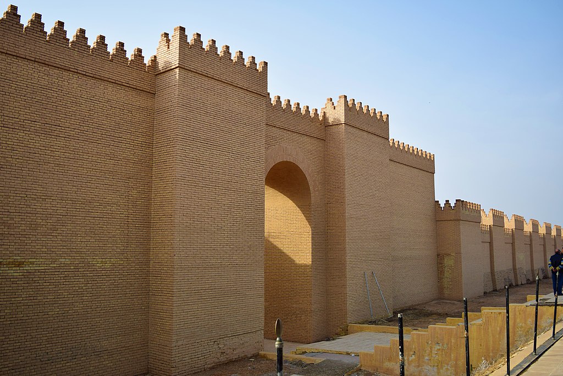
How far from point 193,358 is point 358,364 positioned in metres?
3.88

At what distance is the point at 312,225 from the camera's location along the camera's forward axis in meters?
16.4

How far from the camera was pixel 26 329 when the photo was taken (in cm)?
916

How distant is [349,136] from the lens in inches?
673

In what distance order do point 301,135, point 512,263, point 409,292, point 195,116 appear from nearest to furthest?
1. point 195,116
2. point 301,135
3. point 409,292
4. point 512,263

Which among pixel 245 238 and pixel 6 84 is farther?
pixel 245 238

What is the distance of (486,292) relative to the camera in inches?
1064

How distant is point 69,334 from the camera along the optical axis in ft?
32.0

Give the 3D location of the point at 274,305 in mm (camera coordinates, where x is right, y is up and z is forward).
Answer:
(-259, -4099, 16922)

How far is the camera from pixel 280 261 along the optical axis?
55.6ft

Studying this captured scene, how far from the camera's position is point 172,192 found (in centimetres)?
1108

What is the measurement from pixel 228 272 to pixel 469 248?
16.9m

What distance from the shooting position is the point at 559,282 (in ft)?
43.3

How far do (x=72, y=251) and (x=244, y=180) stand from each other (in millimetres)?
4651

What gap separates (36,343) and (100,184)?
134 inches

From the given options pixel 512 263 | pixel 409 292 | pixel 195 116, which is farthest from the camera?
pixel 512 263

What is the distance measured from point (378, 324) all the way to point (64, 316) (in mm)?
10597

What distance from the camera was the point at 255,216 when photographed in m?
13.1

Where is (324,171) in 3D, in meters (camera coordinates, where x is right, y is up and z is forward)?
(1.52, 0.58, 17.11)

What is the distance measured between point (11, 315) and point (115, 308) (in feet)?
6.96

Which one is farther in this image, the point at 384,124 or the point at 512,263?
the point at 512,263

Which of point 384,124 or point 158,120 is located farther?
point 384,124

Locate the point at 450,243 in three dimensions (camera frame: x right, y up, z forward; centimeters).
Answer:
(834, -274, 2397)
